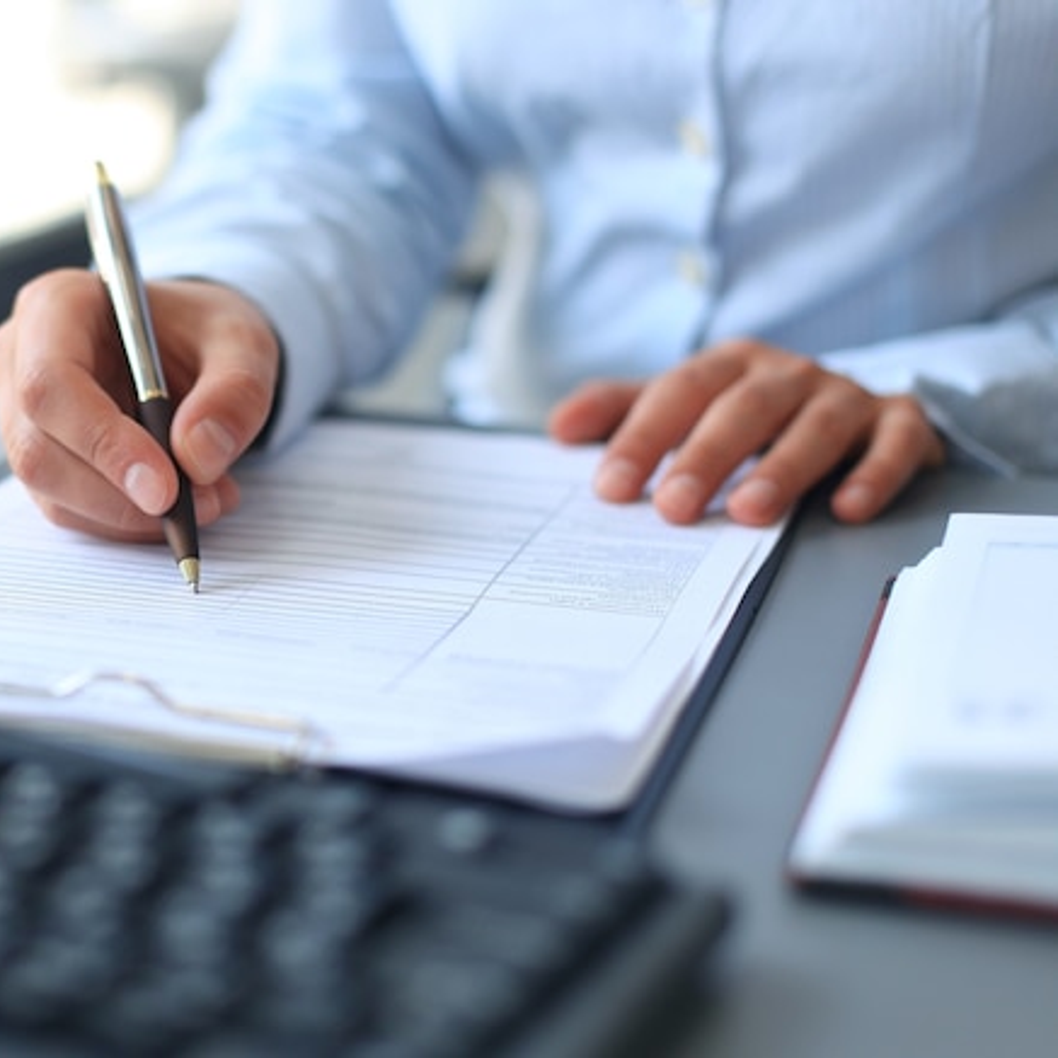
closer to camera: the silver ballpoint pen @ [139, 352] or the clipboard clip @ [117, 732]? Answer: The clipboard clip.
